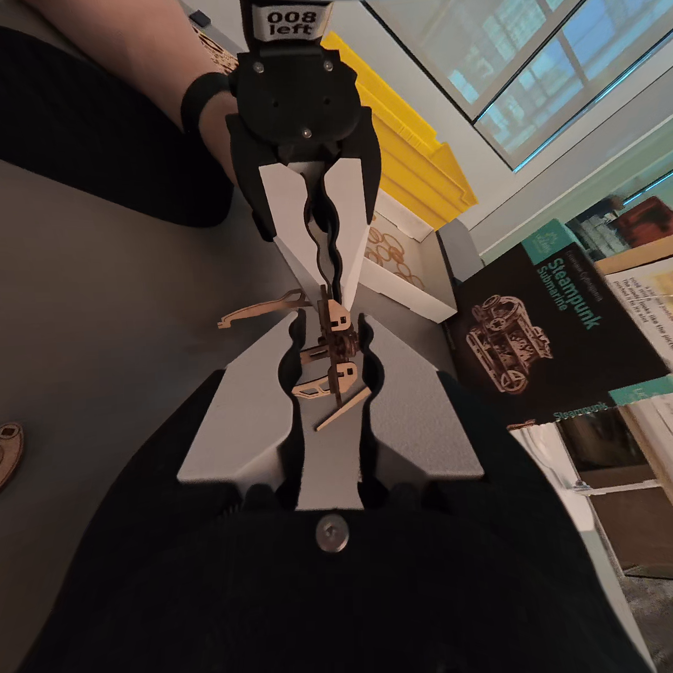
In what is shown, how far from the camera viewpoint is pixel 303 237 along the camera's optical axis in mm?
170

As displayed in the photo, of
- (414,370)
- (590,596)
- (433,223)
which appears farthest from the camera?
(433,223)

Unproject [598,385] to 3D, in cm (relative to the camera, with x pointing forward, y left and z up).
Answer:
(24.6, -22.8, -4.3)

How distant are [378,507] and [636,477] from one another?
2.644 meters

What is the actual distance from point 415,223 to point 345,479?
0.415 meters

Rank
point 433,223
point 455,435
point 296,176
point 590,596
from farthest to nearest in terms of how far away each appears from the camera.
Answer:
point 433,223, point 296,176, point 455,435, point 590,596

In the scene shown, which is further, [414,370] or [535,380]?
[535,380]

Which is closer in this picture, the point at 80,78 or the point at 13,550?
the point at 13,550

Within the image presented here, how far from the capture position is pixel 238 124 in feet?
0.534

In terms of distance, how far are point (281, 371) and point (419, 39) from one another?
2.978 metres

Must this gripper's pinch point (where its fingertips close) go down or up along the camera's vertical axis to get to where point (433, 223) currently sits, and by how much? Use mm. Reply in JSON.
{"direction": "up", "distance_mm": 181}

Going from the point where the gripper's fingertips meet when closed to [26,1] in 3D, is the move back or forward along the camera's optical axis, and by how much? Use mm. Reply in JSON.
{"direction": "forward", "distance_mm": 86}

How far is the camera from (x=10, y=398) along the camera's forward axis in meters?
0.131

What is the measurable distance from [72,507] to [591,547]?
0.535 m

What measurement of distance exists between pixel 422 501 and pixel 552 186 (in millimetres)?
3592

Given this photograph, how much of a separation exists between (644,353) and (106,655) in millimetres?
338

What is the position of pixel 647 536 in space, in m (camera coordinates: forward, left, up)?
(1.742, -1.917, -1.233)

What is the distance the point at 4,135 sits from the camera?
0.559ft

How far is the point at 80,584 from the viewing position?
1.86 inches

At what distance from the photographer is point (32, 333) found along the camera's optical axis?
5.75 inches

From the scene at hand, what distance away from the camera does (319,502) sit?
0.190m

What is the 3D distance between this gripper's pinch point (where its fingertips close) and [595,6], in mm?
3403

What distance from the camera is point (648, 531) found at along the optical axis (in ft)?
5.720

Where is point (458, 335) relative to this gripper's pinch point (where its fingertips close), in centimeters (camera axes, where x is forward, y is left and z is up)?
(22.7, -16.6, -1.2)

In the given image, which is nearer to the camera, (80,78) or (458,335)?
(80,78)

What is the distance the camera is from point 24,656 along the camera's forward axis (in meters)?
0.102

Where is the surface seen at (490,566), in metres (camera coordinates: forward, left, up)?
(0.046, -0.025, -0.037)
